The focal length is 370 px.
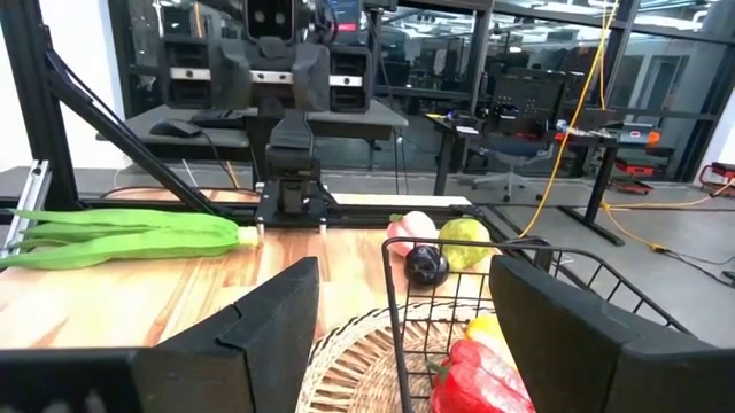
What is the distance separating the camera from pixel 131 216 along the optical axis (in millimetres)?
513

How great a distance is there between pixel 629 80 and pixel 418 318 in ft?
13.63

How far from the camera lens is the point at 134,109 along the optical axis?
10.969ft

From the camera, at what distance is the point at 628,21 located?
3.39m

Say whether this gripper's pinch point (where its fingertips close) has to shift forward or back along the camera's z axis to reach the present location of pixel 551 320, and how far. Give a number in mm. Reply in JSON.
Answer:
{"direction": "back", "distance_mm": 34}

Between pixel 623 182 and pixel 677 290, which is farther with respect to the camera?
pixel 623 182

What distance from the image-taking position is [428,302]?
0.48 m

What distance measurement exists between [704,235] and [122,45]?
504.4 centimetres

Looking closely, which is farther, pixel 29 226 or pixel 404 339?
pixel 29 226

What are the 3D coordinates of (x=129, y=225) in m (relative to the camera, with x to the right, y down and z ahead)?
(-0.332, 0.025, 0.501)

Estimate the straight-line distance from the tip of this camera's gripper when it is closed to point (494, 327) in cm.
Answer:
27.1

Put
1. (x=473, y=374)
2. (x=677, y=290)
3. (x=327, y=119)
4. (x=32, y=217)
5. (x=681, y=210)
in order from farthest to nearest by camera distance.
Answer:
(x=681, y=210) → (x=677, y=290) → (x=327, y=119) → (x=32, y=217) → (x=473, y=374)

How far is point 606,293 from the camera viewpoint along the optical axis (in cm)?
206.5

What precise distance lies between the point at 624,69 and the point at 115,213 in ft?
14.03

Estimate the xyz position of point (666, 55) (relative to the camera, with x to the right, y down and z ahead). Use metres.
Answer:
(2.787, -1.445, 3.524)

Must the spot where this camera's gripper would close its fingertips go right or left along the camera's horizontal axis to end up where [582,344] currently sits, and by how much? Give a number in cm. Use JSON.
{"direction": "right", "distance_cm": 2.7}

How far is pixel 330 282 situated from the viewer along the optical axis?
50.2cm

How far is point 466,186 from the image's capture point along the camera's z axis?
353.2 centimetres

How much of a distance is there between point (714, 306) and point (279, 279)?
2.73 meters

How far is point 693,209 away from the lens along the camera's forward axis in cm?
351.8

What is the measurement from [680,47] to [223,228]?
4.58m

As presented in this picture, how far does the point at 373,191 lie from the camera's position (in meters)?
3.25

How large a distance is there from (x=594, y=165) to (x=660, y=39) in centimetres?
128.6

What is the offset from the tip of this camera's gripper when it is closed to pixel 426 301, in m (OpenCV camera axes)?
(0.057, 0.103, 0.372)

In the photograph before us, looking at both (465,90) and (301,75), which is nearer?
(301,75)

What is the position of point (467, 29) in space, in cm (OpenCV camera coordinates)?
(86.4, -164.0, 342.7)

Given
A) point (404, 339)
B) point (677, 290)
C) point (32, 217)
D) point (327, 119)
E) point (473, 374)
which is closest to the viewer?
point (473, 374)
